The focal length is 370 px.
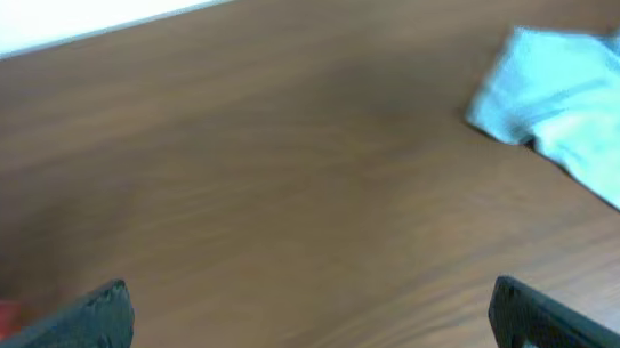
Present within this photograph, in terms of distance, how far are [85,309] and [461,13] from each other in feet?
1.570

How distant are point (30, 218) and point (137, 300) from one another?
5.09 inches

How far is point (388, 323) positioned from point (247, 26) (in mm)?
344

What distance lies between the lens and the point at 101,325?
0.083 metres

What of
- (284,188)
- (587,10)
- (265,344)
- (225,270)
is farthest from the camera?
(587,10)

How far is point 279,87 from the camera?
388 millimetres

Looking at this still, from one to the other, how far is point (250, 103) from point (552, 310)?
0.340 m

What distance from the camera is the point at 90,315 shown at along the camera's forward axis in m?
0.079

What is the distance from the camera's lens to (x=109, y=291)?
88mm

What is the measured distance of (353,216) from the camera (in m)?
0.329

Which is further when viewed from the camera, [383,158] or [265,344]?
[383,158]

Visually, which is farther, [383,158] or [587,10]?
[587,10]

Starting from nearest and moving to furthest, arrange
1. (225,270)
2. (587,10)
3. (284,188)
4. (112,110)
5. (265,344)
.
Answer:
(265,344), (225,270), (284,188), (112,110), (587,10)

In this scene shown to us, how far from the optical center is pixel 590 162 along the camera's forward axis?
349 mm

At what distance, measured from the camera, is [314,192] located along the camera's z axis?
33.9cm

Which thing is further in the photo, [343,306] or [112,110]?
[112,110]

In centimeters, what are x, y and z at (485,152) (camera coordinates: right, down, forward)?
(17.0, -2.1, 35.6)

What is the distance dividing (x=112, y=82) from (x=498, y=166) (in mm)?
401

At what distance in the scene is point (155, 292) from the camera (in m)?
0.302

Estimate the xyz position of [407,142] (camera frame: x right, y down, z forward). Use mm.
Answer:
(95, -31, 361)

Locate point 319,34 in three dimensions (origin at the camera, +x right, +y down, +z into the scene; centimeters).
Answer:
(1.1, -15.9, 42.0)

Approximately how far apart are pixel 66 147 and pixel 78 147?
0.011 meters

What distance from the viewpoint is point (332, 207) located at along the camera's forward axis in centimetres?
33.3
